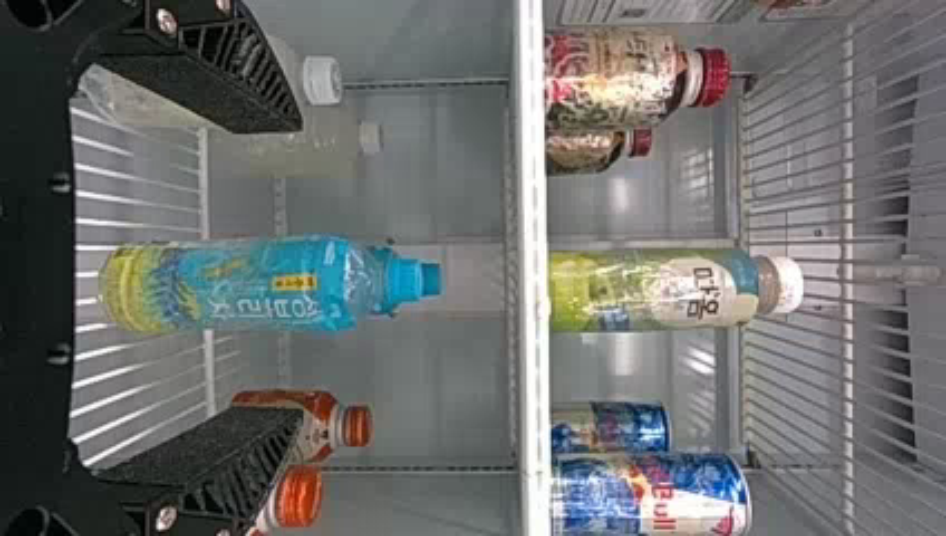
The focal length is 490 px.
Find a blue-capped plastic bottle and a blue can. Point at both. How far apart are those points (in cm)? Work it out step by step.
Blue-capped plastic bottle: at (304, 284), depth ≈ 30.9 cm
Blue can: at (621, 494), depth ≈ 30.5 cm
Offset in the image plane ≈ 24.1 cm
Depth offset = 30.9 − 30.5 = 0.4 cm
Distance = √(offset in the image plane² + depth offset²) = √(24.1² + 0.4²) = 24.1 cm
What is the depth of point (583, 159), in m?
0.463
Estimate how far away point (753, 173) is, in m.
0.564
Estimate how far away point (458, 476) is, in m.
0.578
